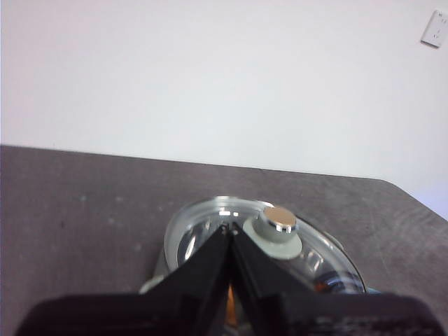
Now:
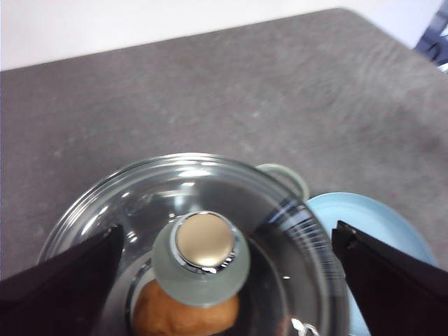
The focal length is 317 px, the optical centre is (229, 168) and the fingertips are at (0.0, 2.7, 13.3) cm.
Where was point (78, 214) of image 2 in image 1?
[187, 216]
